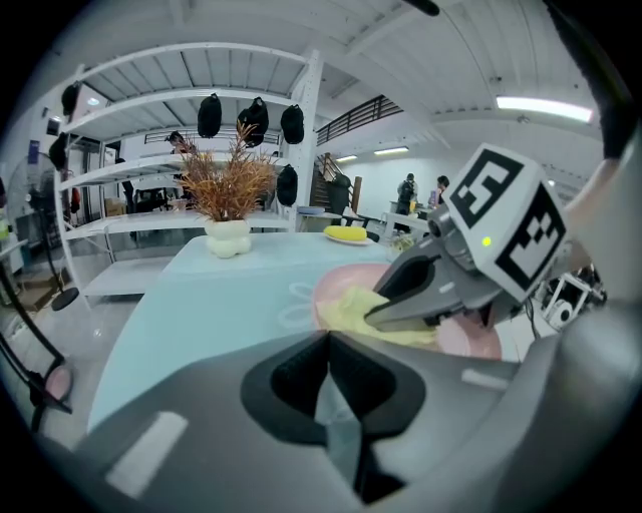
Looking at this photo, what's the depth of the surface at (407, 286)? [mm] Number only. 160
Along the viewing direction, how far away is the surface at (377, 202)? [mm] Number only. 4630
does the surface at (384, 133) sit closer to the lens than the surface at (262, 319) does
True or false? false
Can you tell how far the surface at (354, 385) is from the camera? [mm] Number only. 73
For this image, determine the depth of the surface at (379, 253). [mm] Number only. 460
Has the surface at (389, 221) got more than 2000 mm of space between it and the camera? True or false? false
